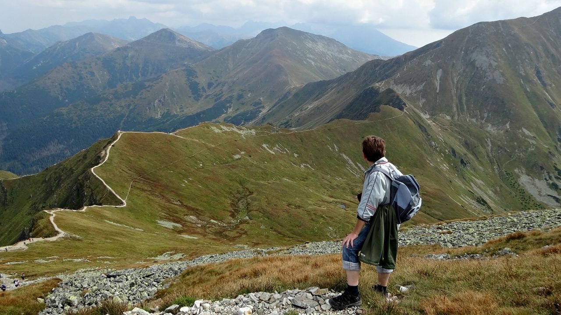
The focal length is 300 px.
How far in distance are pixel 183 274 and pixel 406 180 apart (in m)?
19.0

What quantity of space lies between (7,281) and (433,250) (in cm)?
4526

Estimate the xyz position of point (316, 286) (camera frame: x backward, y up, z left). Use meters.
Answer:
(-11.06, -4.81, -1.35)

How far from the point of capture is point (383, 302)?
833 cm

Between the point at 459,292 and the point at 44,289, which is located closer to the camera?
the point at 459,292

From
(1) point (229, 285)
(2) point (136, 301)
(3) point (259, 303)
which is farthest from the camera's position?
(2) point (136, 301)

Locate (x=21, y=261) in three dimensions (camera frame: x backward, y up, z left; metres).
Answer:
(-46.81, -16.41, 40.80)

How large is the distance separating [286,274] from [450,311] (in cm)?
744

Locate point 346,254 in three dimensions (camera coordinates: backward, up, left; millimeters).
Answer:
(-8828, -2886, -1961)

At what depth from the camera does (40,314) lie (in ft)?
56.7

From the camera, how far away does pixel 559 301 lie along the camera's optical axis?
23.2 feet

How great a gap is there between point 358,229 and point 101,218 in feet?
279

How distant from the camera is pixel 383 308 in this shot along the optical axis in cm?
804

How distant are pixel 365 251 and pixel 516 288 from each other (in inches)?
176

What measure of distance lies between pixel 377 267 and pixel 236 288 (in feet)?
18.9

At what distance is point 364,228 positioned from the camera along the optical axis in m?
8.70

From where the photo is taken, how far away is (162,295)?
16359mm

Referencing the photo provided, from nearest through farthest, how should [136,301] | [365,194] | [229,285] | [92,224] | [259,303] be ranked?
[365,194]
[259,303]
[229,285]
[136,301]
[92,224]

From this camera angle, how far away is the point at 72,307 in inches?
674

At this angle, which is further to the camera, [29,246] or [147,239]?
[147,239]

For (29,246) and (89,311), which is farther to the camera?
(29,246)

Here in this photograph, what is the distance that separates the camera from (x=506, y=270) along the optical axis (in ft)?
33.4

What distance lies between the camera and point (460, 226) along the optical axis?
38031 millimetres
